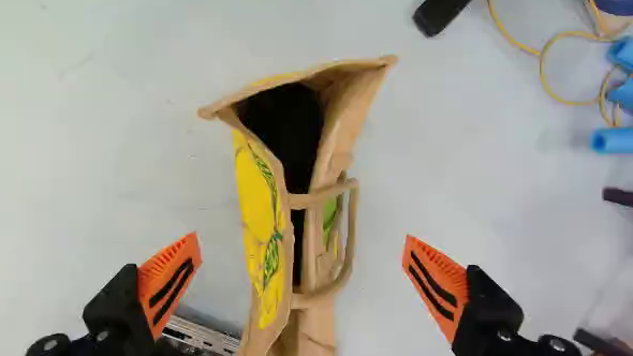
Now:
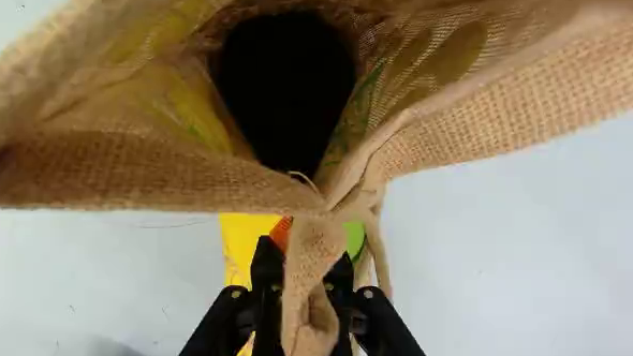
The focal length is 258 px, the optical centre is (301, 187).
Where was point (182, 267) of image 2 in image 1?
[217, 235]
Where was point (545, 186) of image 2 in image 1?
[440, 171]
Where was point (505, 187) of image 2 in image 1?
[416, 172]
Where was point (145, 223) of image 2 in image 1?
[195, 205]
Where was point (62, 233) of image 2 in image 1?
[141, 213]
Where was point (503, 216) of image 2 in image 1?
[418, 191]
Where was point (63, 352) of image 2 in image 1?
hidden
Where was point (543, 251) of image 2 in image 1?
[449, 214]
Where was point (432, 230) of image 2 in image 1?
[375, 201]
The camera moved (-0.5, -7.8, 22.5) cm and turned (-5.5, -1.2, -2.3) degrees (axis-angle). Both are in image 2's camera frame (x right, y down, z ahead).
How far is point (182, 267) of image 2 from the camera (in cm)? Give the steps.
In image 1: (217, 235)
Lens distortion: small
With the camera's turn undone = (217, 235) rotated by (5.5, 1.2, 2.3) degrees = (223, 206)
Disparity in y = 206 - 267 = -61 px
Pixels from centre = 206 - 187 = 19 px
Depth = (focal length × move down - pixels from centre × move ahead) / disparity = (258 × (-7.8) - 19 × 22.5) / (-61) = (-2012.4 - 427.5) / (-61) = -2439.9 / (-61) = 40.0 cm
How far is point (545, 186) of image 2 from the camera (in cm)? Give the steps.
In image 1: (440, 171)
Lens distortion: small
With the camera's turn undone = (440, 171) rotated by (5.5, 1.2, 2.3) degrees = (449, 151)
Disparity in x = 449 - 545 = -96 px
Pixels from centre = 449 - 301 = 148 px
Depth = (focal length × move right - pixels from centre × move ahead) / disparity = (258 × (-0.5) - 148 × 22.5) / (-96) = (-129 - 3330) / (-96) = -3459 / (-96) = 36.0 cm
